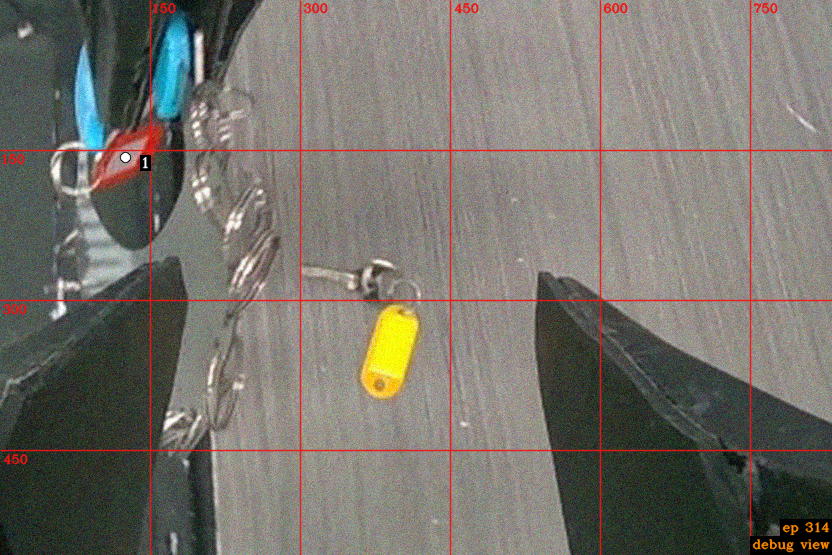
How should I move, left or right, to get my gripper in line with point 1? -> left
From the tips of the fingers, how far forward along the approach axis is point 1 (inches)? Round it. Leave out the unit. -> 4
